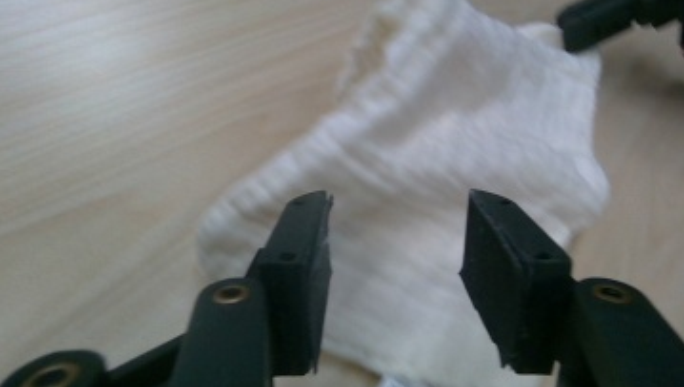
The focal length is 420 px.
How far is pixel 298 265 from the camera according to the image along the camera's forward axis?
71 millimetres

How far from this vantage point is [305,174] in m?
0.18

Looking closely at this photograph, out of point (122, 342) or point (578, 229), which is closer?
point (122, 342)

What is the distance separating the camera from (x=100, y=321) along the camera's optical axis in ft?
0.47

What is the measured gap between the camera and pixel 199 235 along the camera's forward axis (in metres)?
0.17

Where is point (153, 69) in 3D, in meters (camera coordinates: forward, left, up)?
(0.216, 0.097, 0.064)

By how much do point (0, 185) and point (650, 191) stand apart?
326 mm

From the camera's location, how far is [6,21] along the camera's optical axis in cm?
21.5

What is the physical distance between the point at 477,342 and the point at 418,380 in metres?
0.03

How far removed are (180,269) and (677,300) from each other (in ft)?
0.76

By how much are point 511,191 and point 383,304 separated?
0.280 feet

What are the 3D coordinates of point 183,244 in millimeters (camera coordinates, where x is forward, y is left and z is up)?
(164, 62, -20)

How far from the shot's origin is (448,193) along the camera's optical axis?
190 mm

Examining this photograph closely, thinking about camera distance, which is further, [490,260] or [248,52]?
[248,52]

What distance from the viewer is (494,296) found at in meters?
0.08

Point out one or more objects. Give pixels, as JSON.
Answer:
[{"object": "cloth", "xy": [450, 142]}]

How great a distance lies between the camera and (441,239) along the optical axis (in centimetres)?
18.5

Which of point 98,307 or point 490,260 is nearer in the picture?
point 490,260
